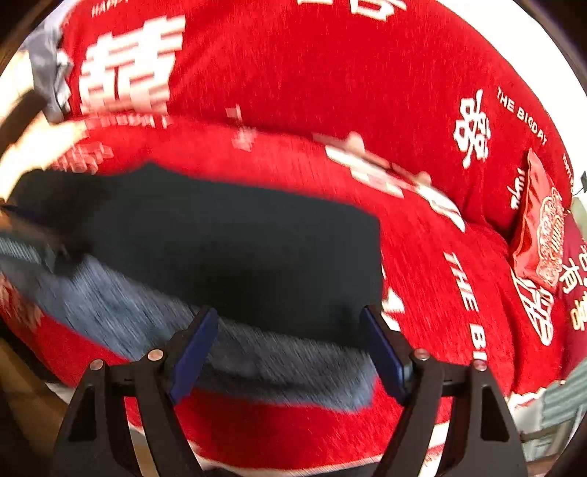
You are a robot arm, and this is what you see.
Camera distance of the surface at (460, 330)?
About 20.5 cm
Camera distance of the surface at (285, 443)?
About 11.7 cm
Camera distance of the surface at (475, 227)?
About 46.6 cm
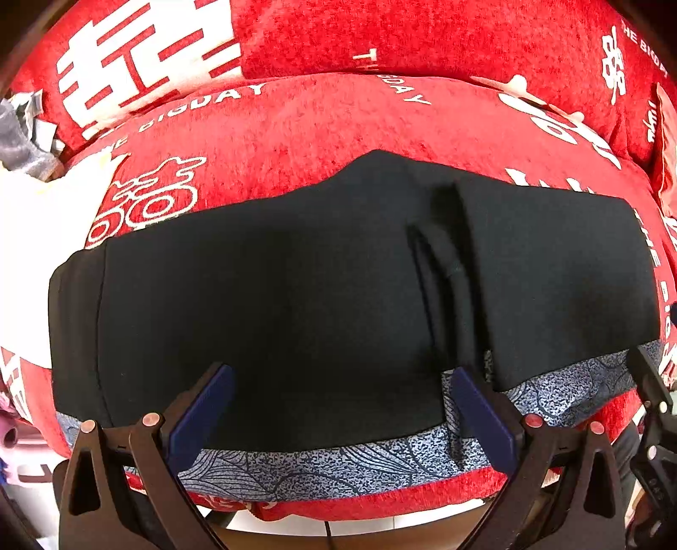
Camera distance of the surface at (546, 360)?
About 10.6 cm
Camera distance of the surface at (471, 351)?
About 11.7 cm
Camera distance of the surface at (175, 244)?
About 14.4 cm
